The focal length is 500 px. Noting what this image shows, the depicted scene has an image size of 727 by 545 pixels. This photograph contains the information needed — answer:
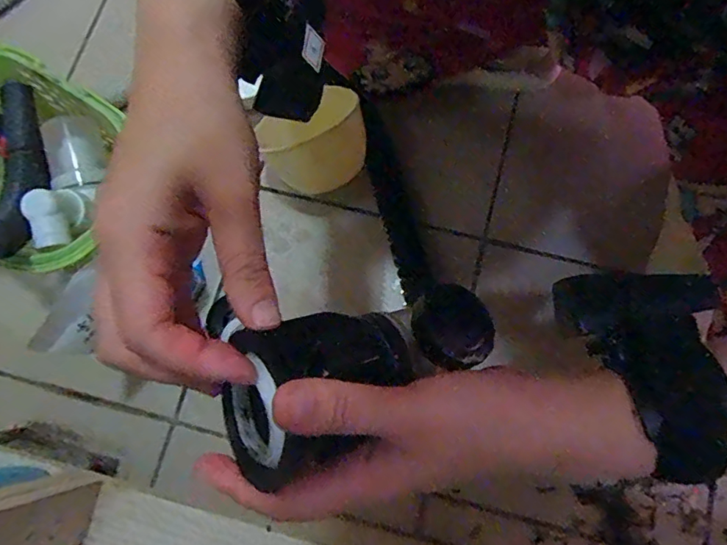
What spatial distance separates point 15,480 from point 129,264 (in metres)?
0.356

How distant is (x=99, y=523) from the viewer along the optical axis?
47.6 centimetres

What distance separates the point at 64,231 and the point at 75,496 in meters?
0.243

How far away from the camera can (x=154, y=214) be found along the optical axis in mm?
188

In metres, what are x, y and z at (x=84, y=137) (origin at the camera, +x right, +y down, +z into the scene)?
(-0.312, -0.152, 0.589)

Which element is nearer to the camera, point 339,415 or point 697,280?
point 339,415

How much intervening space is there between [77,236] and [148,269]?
15.60 inches

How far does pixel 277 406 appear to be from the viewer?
0.178 meters

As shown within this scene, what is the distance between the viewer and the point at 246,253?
0.204 m

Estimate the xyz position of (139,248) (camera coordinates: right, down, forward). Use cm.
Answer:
(-8.0, -0.9, 18.6)

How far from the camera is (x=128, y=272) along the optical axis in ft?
0.607

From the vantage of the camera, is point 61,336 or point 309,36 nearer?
point 309,36

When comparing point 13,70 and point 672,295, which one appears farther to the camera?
point 13,70

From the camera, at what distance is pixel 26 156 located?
586 mm

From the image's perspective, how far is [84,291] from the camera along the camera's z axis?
46.9 cm

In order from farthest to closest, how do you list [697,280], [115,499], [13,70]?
[13,70], [115,499], [697,280]

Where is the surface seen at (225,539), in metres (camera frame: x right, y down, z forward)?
(-0.119, 0.233, 0.446)

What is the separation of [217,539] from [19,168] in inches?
17.60

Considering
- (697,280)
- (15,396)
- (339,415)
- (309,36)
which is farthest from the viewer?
(15,396)

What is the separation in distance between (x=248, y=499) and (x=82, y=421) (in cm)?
59.7

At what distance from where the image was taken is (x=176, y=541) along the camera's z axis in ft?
1.489

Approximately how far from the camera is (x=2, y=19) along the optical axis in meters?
0.756
